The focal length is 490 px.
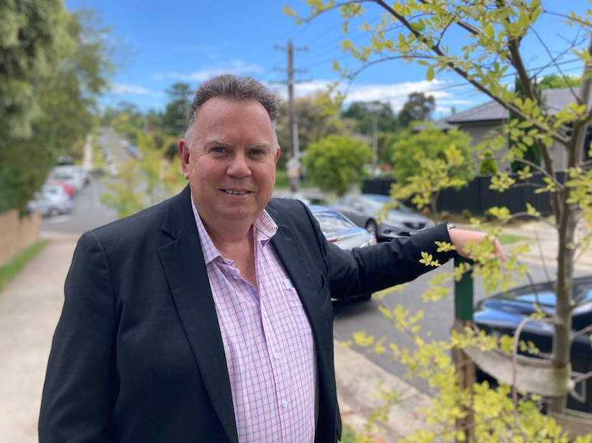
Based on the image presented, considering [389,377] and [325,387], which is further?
[389,377]

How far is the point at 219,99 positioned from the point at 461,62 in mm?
739

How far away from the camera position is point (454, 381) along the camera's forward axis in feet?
7.33

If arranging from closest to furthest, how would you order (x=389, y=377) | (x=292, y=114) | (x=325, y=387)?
(x=325, y=387)
(x=389, y=377)
(x=292, y=114)

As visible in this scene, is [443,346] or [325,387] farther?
[443,346]

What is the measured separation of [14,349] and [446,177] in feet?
19.5

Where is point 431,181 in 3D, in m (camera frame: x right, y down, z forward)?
(0.59, -0.18, 2.14)

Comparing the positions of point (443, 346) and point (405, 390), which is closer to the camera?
point (443, 346)

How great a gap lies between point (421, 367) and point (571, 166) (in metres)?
1.14

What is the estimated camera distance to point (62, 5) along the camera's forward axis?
8525mm

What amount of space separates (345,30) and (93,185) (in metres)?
35.0

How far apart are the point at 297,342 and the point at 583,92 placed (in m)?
1.50

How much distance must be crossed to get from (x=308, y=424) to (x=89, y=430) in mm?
581

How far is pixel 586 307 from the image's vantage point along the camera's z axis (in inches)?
134

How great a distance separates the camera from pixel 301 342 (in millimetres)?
1372

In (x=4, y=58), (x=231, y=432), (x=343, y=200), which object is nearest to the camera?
(x=231, y=432)

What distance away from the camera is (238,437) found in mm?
1249

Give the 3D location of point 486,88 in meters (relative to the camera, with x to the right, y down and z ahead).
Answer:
(0.68, -0.47, 1.74)

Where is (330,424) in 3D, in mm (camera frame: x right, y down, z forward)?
(103, 604, 1449)

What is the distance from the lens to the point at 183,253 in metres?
1.29

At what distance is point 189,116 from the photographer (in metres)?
1.35

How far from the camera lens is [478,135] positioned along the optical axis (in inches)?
84.9

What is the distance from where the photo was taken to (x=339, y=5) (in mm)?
1908
